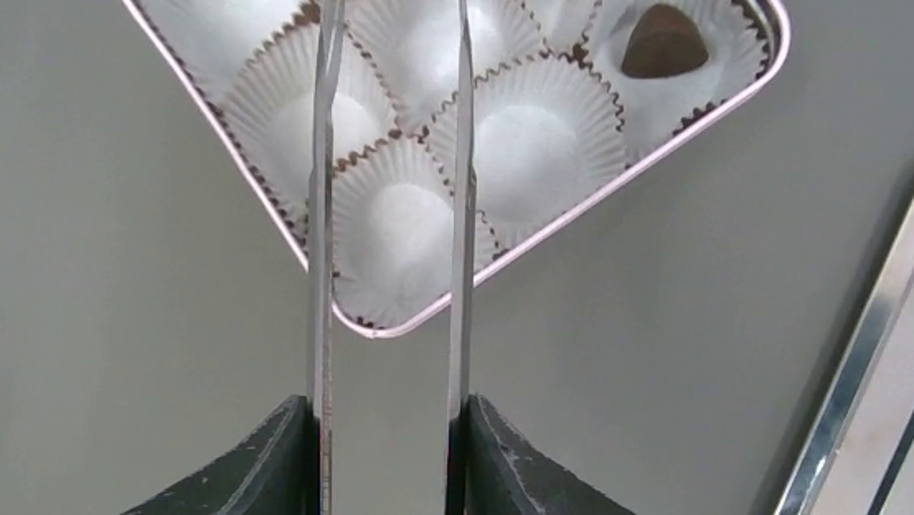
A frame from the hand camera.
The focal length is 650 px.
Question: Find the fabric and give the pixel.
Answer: Not found.

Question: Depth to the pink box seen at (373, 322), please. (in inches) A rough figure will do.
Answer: Roughly 9 in.

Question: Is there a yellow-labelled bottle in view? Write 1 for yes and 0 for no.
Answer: 0

